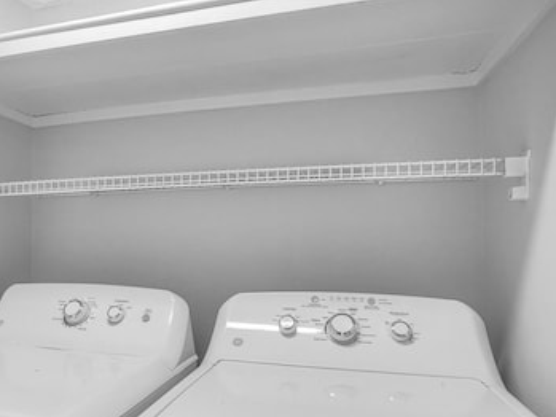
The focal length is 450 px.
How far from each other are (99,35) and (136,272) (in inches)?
35.4

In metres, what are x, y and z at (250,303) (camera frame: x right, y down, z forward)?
(-0.09, 0.29, 1.33)

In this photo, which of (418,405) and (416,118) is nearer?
(418,405)

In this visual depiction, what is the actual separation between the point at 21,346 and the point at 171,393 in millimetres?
650

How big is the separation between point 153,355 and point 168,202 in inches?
27.4

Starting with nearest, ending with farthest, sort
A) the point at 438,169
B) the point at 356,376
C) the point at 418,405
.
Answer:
the point at 418,405, the point at 356,376, the point at 438,169

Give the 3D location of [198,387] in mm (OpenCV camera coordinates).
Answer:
(-184, 414, 970)

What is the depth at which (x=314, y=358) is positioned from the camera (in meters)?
1.18

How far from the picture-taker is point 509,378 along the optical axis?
4.28 feet

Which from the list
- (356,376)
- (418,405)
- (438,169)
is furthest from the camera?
(438,169)

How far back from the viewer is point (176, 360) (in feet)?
3.95

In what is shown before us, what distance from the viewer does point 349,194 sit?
164 centimetres

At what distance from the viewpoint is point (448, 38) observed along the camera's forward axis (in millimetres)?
1323

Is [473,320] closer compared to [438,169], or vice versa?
[473,320]

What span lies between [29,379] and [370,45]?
1.23 m

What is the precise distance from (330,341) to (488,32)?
885 mm

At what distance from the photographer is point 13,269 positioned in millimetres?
1663

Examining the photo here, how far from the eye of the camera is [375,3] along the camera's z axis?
1.08 metres

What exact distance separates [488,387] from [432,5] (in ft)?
2.90

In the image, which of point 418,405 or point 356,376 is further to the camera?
point 356,376

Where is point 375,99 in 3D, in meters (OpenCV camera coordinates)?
(0.31, -0.36, 1.67)

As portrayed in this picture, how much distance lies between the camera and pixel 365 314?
1265mm

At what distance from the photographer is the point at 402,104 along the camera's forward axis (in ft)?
5.43
